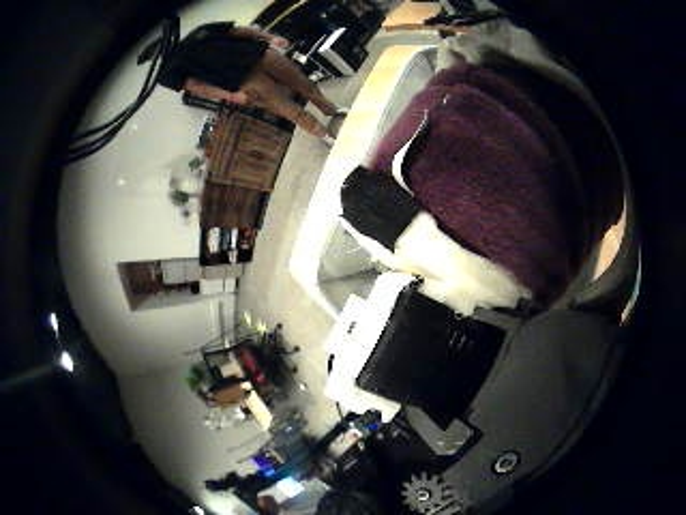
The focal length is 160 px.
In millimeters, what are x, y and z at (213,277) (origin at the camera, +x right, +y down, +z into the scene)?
(-2085, 398, 2175)

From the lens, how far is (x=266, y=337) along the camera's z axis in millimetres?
2141

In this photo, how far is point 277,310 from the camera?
78.82 inches

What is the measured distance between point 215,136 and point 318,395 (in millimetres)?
3238

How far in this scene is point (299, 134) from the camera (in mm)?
1623

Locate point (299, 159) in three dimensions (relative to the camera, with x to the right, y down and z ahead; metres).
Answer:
(-0.479, -1.052, 1.629)

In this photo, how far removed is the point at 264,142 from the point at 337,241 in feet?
6.701

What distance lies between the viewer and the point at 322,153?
1411 millimetres

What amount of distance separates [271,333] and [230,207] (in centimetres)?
177.9

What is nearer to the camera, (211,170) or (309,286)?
(309,286)

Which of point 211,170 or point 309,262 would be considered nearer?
point 309,262

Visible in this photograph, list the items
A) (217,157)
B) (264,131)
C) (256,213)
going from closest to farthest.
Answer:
(217,157)
(264,131)
(256,213)

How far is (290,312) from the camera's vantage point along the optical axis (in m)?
1.824

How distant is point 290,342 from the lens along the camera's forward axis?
1877mm

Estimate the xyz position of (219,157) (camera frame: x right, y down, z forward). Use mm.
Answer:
(-1261, -990, 1251)

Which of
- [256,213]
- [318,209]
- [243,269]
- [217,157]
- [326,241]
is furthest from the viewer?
[243,269]

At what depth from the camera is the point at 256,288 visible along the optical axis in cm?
236.5

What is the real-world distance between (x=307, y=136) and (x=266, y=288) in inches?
79.66

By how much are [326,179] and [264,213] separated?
6.680 ft

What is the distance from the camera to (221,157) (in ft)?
4.157

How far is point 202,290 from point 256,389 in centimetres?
190.4

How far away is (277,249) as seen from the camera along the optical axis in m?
1.910

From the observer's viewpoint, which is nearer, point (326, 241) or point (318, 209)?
point (326, 241)
